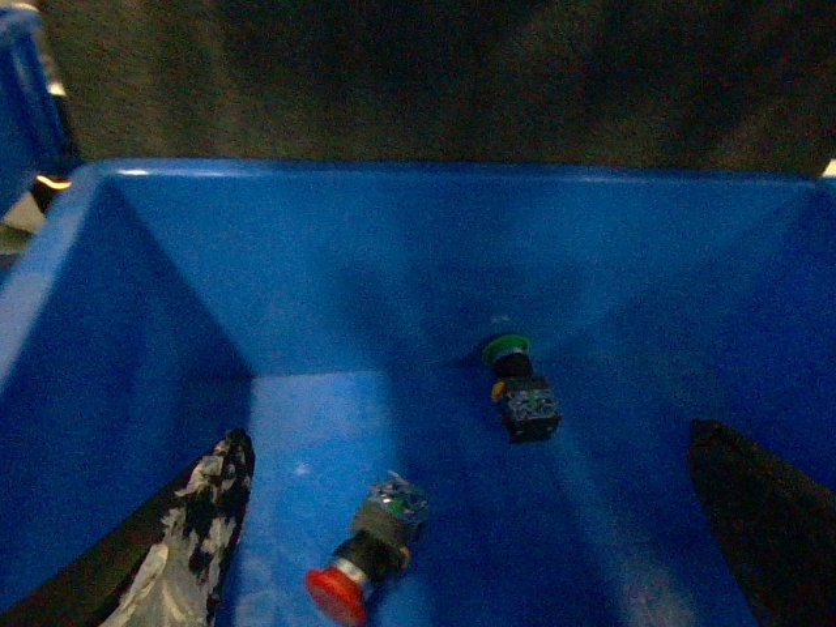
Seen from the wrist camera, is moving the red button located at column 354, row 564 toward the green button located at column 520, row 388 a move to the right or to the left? Right.
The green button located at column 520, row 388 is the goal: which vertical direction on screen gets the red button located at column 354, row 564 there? Up.
